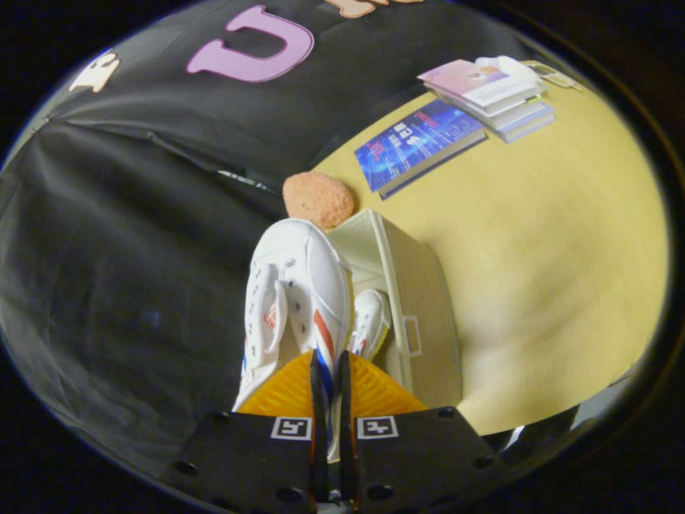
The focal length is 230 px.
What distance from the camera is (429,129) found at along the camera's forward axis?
0.370m

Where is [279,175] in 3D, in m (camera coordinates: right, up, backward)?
(-0.218, 0.329, -0.756)

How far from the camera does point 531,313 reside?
0.732 feet

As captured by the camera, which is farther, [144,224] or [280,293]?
[144,224]

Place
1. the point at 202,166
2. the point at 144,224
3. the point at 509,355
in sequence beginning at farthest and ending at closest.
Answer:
the point at 202,166 → the point at 144,224 → the point at 509,355

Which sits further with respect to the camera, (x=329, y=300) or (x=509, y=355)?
(x=509, y=355)

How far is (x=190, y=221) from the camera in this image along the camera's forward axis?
0.543 meters

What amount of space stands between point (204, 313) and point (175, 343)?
0.117 meters

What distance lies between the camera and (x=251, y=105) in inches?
19.75

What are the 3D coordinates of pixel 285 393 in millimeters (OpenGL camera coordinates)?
(-25, -71, -86)

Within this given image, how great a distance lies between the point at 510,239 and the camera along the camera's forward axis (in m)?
0.269

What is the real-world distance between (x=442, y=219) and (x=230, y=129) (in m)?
0.659

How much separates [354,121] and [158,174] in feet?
2.063

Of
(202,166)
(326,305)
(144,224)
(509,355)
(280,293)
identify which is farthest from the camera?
(202,166)

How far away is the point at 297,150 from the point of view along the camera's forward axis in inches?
26.64

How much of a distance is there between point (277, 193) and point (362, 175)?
42.7 centimetres

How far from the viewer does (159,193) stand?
1.618 feet

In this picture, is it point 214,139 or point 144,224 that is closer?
point 144,224

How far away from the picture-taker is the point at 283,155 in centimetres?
68.3

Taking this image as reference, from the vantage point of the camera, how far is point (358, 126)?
0.632 m

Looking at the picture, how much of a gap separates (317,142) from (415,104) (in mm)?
342

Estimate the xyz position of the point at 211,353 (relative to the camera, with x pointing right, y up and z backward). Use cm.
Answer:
(-31.5, -26.3, -45.5)

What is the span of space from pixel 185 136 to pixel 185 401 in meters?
0.861
